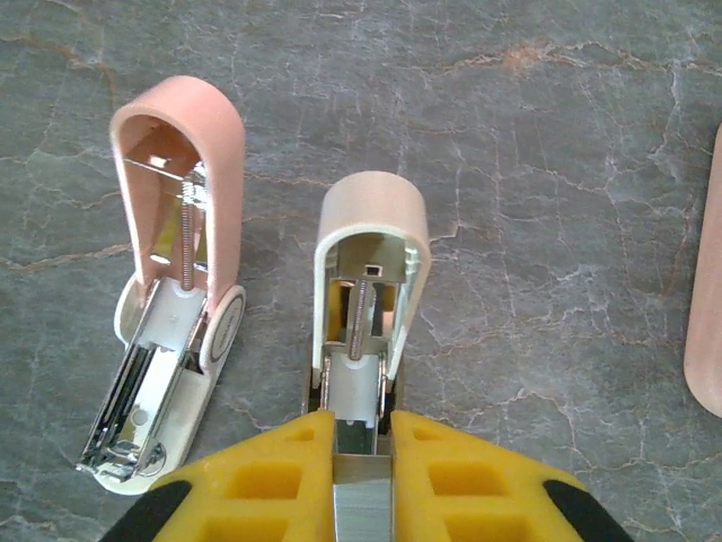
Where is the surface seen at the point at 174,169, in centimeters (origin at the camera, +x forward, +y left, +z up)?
(8.6, 3.8, 1.9)

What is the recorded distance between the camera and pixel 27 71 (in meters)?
0.152

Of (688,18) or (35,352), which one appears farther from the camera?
(688,18)

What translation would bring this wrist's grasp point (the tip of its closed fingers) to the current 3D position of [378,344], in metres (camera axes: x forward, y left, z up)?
(0.008, -0.003, 0.017)

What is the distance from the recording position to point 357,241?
84 millimetres

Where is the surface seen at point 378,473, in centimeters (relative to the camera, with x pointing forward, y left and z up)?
(9.5, -0.3, -4.4)

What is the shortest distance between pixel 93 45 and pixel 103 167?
0.046 m

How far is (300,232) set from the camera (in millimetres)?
149

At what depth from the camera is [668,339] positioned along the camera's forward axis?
5.97 inches

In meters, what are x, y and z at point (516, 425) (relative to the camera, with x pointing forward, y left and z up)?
(0.143, -0.049, -0.051)

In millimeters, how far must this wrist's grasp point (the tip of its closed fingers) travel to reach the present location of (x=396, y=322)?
24

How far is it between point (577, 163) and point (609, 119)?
23 mm

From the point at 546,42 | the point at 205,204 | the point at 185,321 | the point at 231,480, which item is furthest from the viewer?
the point at 546,42

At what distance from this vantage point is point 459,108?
16.1cm

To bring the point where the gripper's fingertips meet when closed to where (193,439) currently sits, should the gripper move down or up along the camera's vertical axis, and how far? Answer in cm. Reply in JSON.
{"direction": "down", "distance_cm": 1.8}

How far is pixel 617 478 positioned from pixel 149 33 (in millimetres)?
222

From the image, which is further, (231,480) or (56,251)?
(56,251)

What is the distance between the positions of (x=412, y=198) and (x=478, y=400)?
87 millimetres

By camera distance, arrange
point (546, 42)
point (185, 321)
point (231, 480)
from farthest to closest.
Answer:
point (546, 42) > point (185, 321) > point (231, 480)

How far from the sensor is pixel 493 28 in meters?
0.169

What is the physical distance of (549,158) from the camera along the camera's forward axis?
0.160 metres

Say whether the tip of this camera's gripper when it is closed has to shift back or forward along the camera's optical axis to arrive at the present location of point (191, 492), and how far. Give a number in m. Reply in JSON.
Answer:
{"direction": "back", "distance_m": 0.032}

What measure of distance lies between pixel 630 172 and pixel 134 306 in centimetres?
17.2

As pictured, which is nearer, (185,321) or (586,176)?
(185,321)

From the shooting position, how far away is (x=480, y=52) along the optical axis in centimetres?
16.6

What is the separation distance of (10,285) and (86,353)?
0.033 m

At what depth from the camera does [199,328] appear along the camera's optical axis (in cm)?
11.9
